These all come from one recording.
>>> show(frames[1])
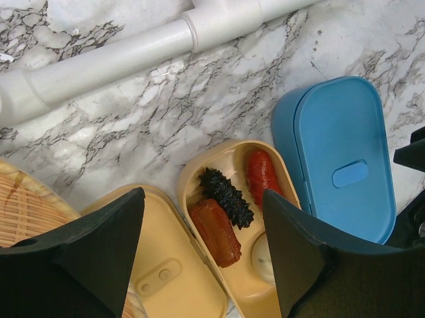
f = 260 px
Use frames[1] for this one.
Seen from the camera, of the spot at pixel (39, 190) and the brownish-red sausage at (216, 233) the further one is the brownish-red sausage at (216, 233).
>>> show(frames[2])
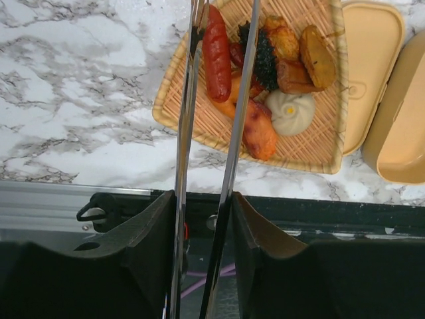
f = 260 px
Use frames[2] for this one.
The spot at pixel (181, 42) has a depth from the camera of 275 mm.
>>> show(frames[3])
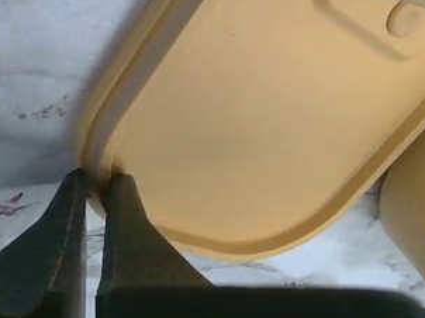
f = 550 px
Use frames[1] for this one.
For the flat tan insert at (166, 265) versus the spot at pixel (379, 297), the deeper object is the flat tan insert at (166, 265).
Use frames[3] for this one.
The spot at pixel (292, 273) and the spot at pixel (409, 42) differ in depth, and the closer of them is the spot at pixel (409, 42).
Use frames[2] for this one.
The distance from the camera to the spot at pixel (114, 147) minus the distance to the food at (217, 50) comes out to 97 mm.
